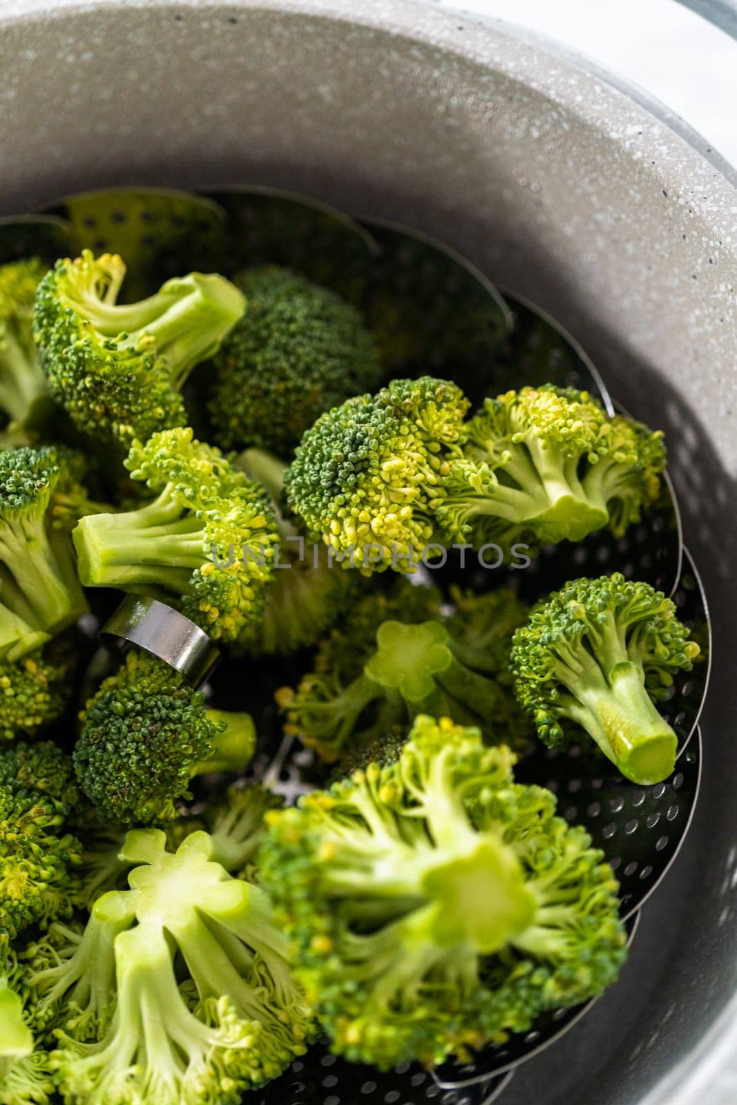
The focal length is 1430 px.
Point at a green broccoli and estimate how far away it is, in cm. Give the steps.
Position in the image: (438, 902)
Edge pixels: (263, 865), (624, 942)
Size in pixels = √((624 − 263)² + (942 − 865)²) = 369 px
Actual size ≈ 6.9 cm
Depth = focal length × actual size / size in pixels = 1430 × 6.9 / 369 = 26.7 cm
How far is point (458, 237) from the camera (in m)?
0.363
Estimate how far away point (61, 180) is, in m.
0.354
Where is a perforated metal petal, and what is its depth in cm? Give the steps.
Position in the image: (147, 232)
Edge pixels: (52, 213), (222, 248)
Size in pixels = √((222 − 52)² + (248 − 213)²) = 174 px
Actual size ≈ 4.4 cm
Depth = focal length × actual size / size in pixels = 1430 × 4.4 / 174 = 36.2 cm
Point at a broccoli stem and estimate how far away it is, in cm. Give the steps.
Position in the image: (140, 547)
Edge pixels: (77, 554), (201, 541)
Size in pixels = √((201 − 77)² + (554 − 541)²) = 125 px
Actual size ≈ 2.7 cm
Depth = focal length × actual size / size in pixels = 1430 × 2.7 / 125 = 30.9 cm
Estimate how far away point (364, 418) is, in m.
0.312
